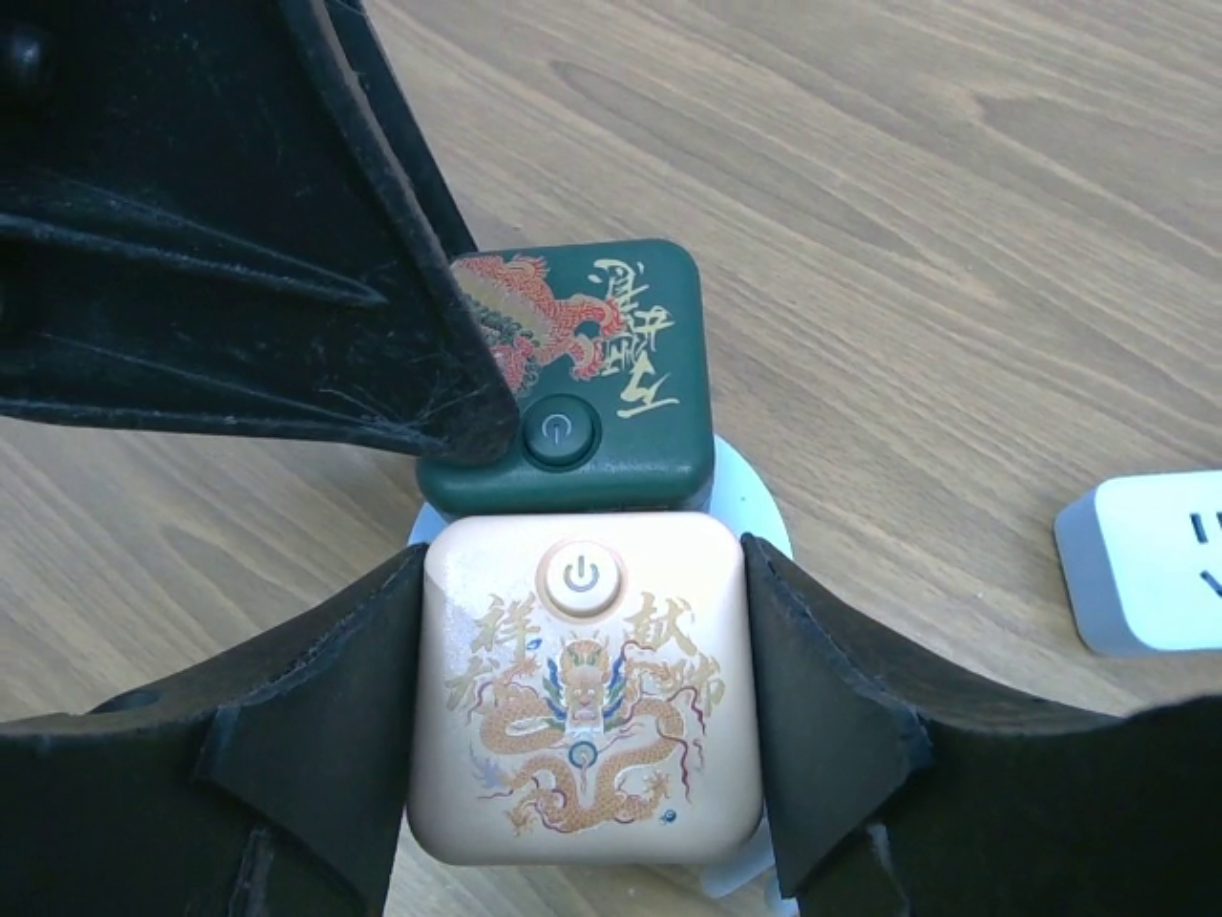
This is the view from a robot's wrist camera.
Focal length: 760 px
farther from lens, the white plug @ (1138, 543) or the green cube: white plug
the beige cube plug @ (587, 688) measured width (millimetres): 54
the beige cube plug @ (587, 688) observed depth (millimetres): 120
